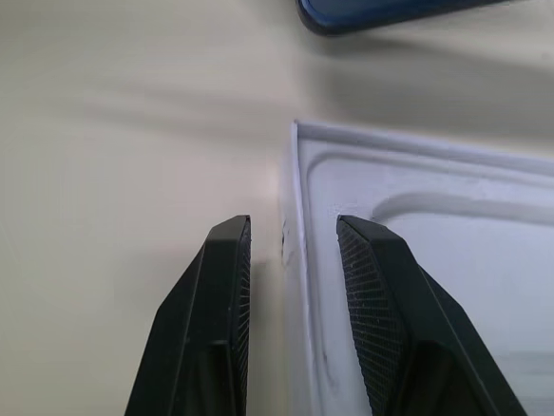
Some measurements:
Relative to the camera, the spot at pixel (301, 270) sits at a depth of 4 inches.
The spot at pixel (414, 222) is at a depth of 5 inches.
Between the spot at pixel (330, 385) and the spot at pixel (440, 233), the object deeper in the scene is the spot at pixel (440, 233).
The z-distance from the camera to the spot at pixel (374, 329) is 3 inches.
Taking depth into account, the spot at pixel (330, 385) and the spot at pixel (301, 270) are 1 inch apart.
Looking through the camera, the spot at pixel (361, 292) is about 3 inches away.
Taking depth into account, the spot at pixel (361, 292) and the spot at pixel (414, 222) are 2 inches apart.
